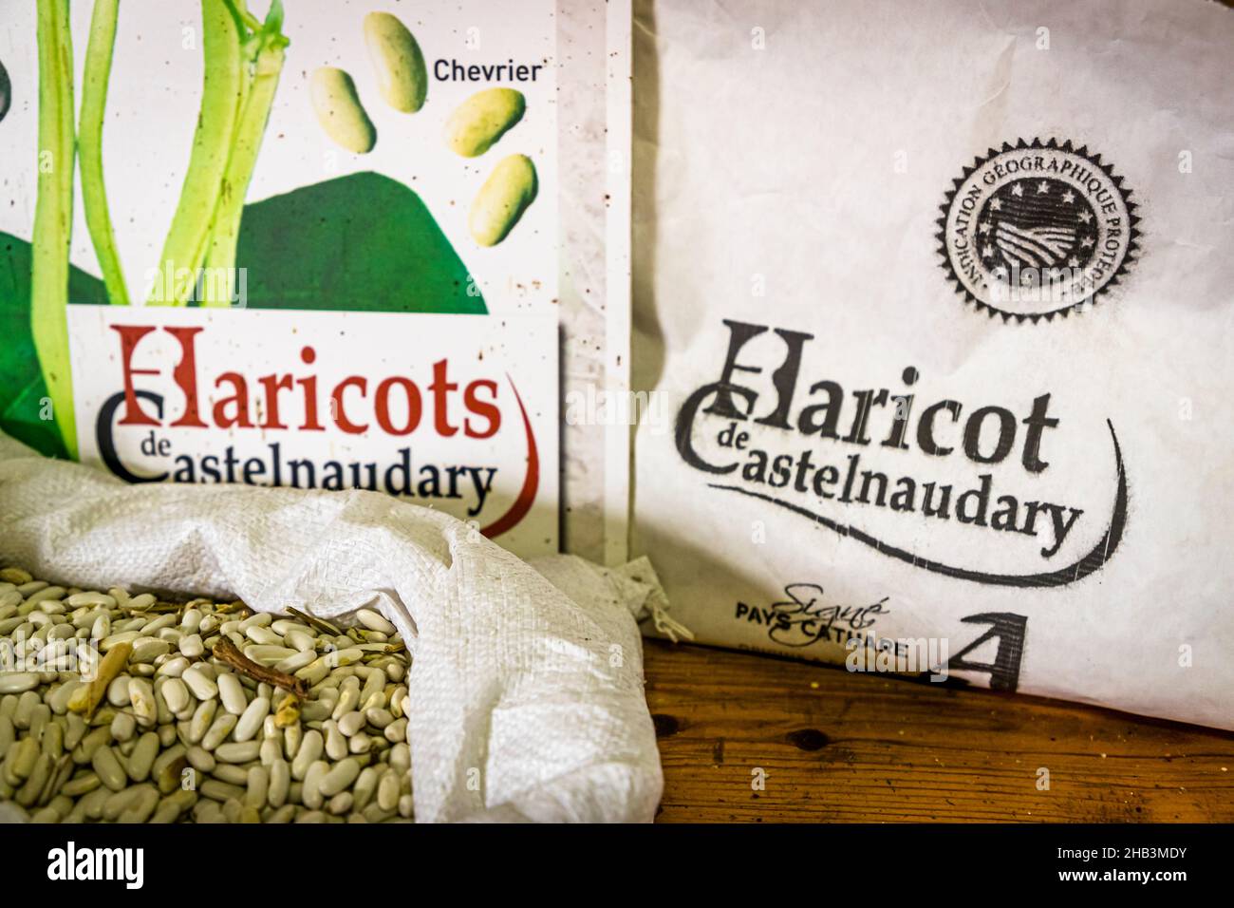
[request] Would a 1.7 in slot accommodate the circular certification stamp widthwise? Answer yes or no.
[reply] no
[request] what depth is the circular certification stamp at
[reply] 17.2 in
